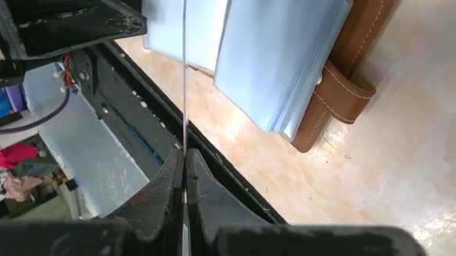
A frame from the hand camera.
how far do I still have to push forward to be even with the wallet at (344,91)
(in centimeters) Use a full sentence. To be level with the wallet at (344,91), the gripper must still advance 3.0 centimeters.
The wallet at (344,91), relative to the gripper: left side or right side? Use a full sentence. With respect to the fingers, the wallet at (344,91) is located on the right.
